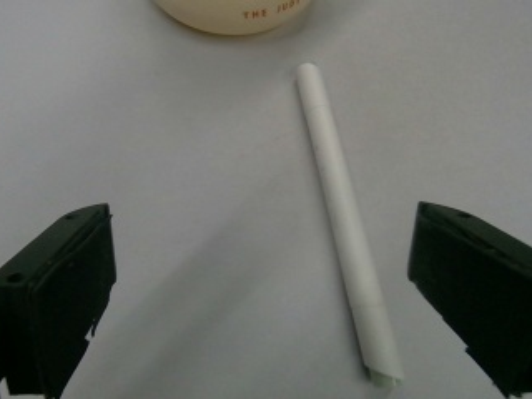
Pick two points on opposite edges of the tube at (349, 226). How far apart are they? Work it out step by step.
Real size ~ 1.3 cm
Edge pixels: (331, 231), (362, 223)
Size in pixels = sqrt((362 - 331)**2 + (231 - 223)**2) = 32 px
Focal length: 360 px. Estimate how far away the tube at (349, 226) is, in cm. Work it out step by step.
Distance = focal length * real size / size in pixels = 360 * 1.3 / 32 = 14.6 cm
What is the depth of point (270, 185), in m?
0.167
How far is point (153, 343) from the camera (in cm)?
14.0
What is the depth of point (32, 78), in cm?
18.4
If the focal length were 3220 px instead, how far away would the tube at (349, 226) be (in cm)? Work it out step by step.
Distance = focal length * real size / size in pixels = 3220 * 1.3 / 32 = 130.8 cm
